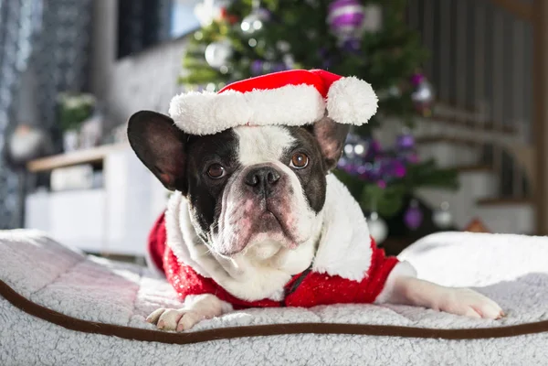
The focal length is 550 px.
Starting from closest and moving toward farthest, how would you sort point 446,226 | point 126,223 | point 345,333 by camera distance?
point 345,333, point 446,226, point 126,223

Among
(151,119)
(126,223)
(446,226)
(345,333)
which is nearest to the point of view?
(345,333)

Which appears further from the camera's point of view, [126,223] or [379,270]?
[126,223]

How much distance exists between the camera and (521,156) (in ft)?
12.6

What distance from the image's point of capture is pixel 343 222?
3.44 feet

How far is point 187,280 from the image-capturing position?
1.06m

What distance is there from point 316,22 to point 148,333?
1.76 m

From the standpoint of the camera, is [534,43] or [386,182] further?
[534,43]

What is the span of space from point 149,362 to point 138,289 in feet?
1.29

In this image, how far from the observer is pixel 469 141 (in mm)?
3715

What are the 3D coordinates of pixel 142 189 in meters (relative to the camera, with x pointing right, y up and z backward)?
(-0.73, -0.04, -3.06)

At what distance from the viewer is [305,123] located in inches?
42.1

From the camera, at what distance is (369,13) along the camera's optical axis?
122 inches

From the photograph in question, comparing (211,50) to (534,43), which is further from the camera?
(534,43)

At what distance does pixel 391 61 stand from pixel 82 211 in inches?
93.8

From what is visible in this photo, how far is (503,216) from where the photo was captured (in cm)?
352

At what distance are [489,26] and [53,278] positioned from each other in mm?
4323

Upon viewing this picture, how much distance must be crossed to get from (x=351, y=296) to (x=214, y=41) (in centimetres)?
178

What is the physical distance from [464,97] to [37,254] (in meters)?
3.90

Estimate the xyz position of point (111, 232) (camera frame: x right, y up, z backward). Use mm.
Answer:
(-996, -306, -3389)

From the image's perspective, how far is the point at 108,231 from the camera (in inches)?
135

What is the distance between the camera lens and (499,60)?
4449 mm

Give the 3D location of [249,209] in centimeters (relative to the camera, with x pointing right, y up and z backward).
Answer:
(-4, -5, -93)
